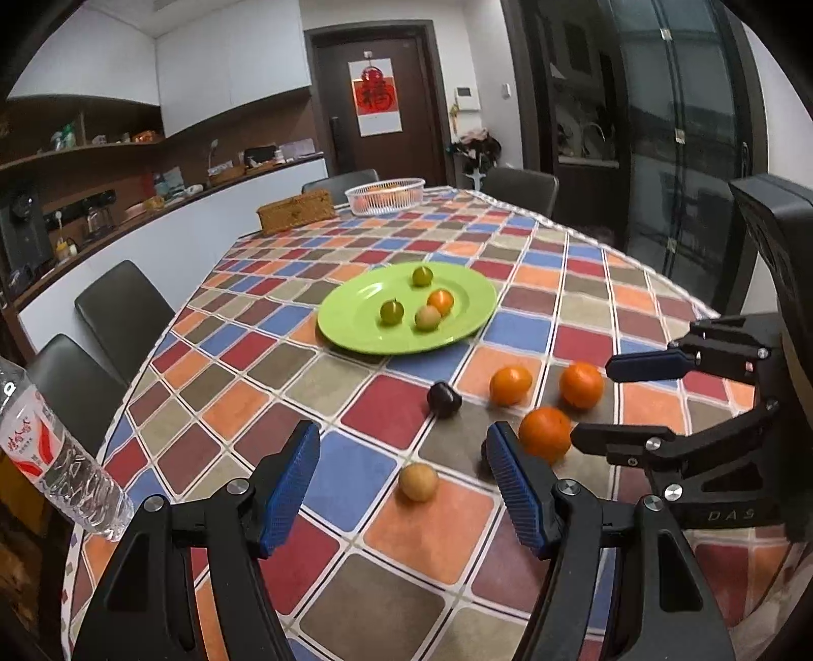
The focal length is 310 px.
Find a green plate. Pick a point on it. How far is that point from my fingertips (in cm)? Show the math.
Where the fingertips would meet: at (402, 426), depth ≈ 13.1 cm
Green plate: at (351, 324), depth ≈ 37.1 cm
Ahead = object depth - fingertip depth = 37.1 - 13.1 = 24.0 cm
Right of the fingertips ≈ -6.2 cm
Down from the fingertips ≈ -6.0 cm
Straight-line distance = √(ahead² + right² + down²) = √(24.0² + (-6.2)² + (-6.0)²) = 25.5 cm
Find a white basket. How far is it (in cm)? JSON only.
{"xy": [391, 196], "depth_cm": 88.3}
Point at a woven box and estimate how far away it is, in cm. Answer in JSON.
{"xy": [309, 207], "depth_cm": 92.5}
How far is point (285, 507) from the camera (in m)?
0.078
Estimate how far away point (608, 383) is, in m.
0.247
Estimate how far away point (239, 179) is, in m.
1.617
